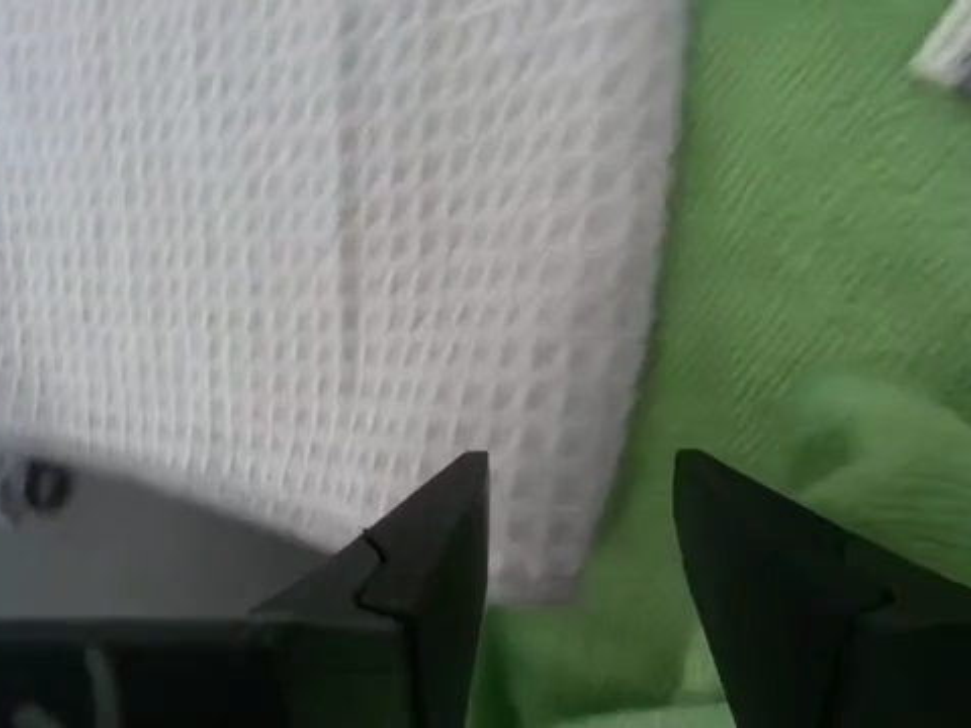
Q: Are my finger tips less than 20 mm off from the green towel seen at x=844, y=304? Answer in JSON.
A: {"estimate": false}
